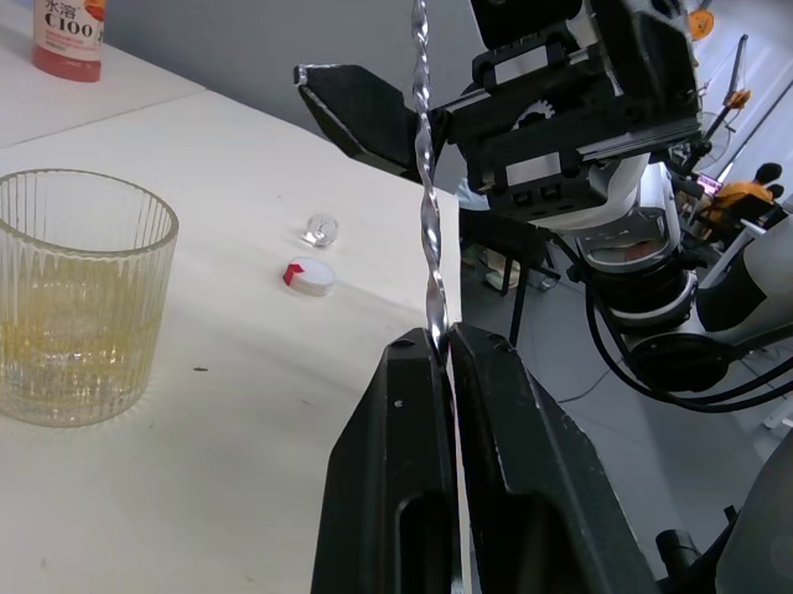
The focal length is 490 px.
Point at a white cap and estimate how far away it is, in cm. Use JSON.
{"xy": [306, 275], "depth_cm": 38.6}
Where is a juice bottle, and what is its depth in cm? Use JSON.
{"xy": [67, 25], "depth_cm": 50.0}
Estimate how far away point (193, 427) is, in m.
0.247
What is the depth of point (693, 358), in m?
0.320
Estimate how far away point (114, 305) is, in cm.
19.9
